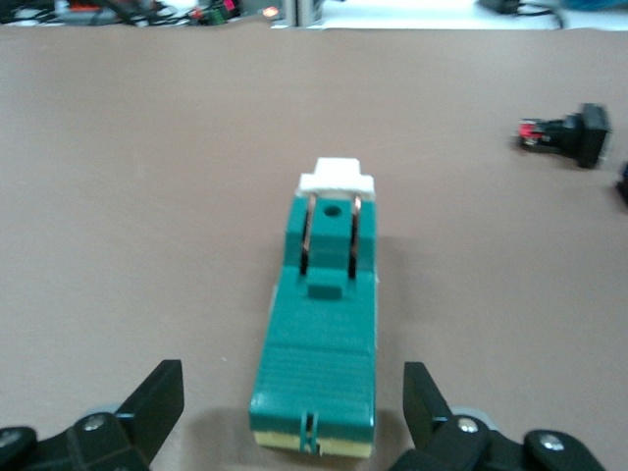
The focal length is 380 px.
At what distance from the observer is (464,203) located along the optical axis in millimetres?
264

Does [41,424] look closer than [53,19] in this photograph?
Yes

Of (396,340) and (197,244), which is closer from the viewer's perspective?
(396,340)

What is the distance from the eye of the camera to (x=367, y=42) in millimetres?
553

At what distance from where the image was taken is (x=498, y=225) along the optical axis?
0.25 metres

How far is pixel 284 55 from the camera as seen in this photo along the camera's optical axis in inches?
20.10

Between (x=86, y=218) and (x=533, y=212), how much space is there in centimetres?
30.2

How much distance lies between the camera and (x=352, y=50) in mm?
525

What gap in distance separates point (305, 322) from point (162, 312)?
8.7 cm

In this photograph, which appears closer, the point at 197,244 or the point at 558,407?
the point at 558,407

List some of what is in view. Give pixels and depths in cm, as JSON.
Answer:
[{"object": "switch", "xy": [319, 343], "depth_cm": 14.6}]

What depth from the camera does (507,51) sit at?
0.52 metres

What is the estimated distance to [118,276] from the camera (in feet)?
0.70

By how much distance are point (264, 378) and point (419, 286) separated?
0.11m

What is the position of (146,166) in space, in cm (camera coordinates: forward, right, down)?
(30.2, -13.6, -5.9)

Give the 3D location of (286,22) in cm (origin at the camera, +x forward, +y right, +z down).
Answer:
(60.6, -5.0, -34.9)

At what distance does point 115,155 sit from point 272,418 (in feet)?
0.90

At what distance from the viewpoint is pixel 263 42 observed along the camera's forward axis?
554 millimetres
